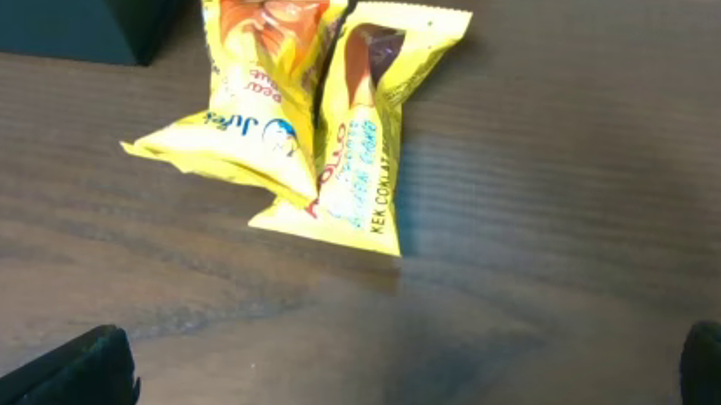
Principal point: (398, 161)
Prompt: How far is the yellow packet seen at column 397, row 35 from the fingertips along the camera's axes (x forward, y left, z up)? Express x, y, z in millimeters as the signed offset from the fingertips to it.
Response: (126, 0, 84)

